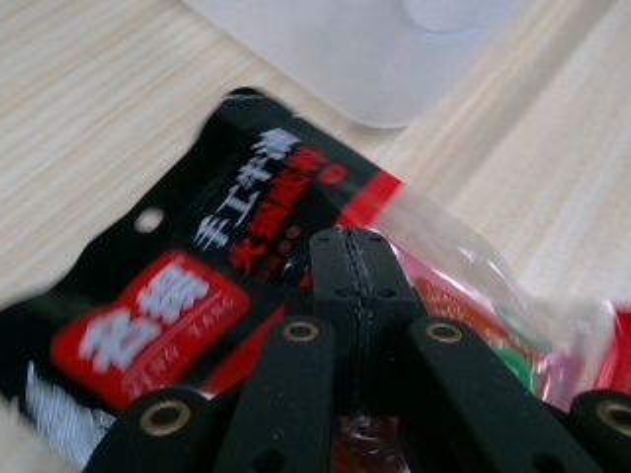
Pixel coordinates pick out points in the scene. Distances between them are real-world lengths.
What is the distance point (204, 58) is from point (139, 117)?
0.115 feet

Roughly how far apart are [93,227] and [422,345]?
11.0cm

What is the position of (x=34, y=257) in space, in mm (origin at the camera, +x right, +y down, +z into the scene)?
(-85, 6, 127)

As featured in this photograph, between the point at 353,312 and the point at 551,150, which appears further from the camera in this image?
the point at 551,150

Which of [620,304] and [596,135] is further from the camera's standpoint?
[596,135]

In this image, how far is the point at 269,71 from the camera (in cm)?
16.2

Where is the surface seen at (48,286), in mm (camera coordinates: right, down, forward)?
(-78, 15, 122)

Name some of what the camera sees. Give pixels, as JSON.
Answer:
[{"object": "black-and-red packet", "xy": [215, 296]}]

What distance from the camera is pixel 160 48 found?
0.16m

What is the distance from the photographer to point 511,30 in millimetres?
184

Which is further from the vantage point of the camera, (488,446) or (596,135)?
(596,135)

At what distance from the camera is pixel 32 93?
0.15 metres

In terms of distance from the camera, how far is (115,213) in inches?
5.29

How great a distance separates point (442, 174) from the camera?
15.2cm

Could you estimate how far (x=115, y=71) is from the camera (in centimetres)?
15.6

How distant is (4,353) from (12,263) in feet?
0.09

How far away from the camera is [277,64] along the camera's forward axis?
0.531 feet

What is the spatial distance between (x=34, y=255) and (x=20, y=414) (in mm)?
45
